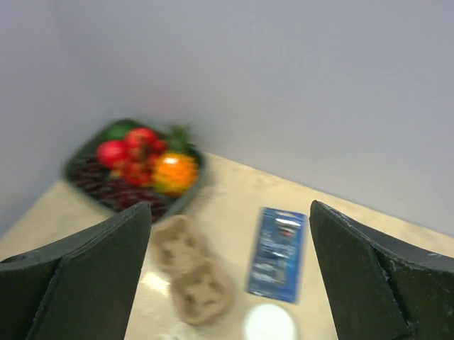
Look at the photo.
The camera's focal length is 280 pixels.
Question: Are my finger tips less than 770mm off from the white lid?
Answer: yep

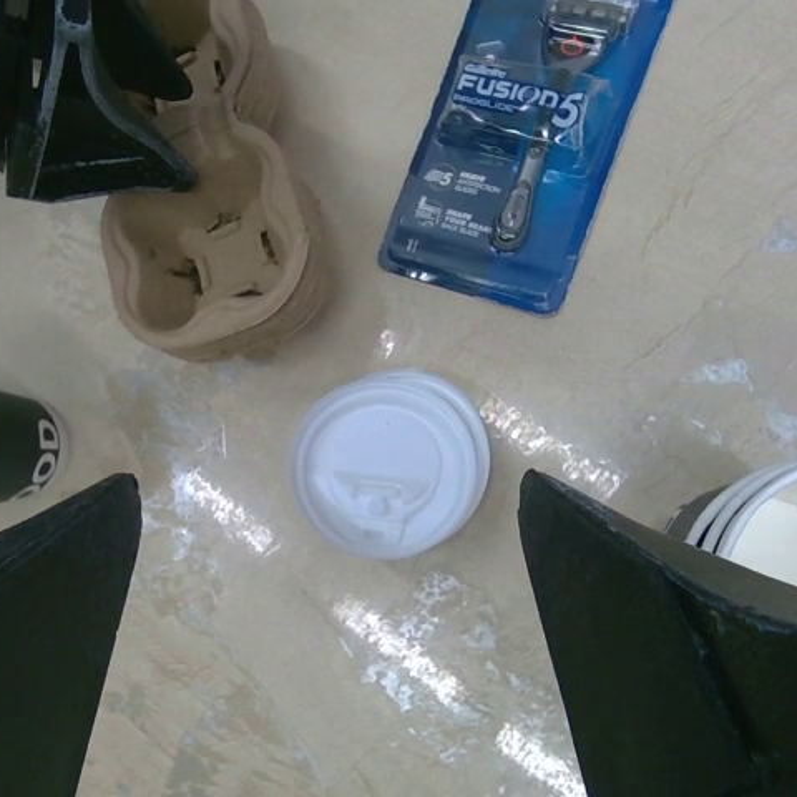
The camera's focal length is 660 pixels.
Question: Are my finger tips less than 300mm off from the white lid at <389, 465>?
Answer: yep

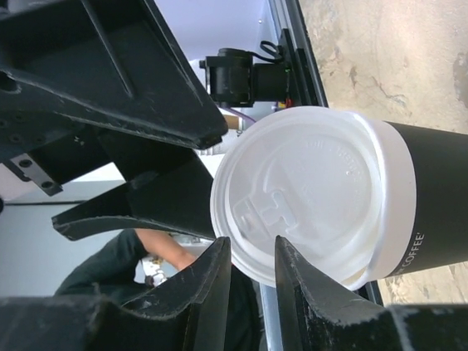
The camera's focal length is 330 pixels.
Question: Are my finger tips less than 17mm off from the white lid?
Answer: nope

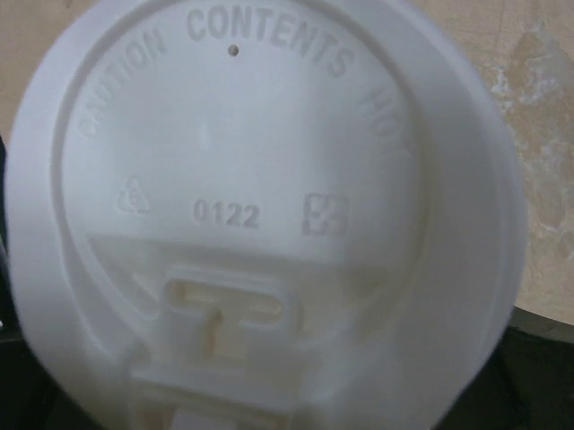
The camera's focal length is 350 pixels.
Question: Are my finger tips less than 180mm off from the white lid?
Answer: yep

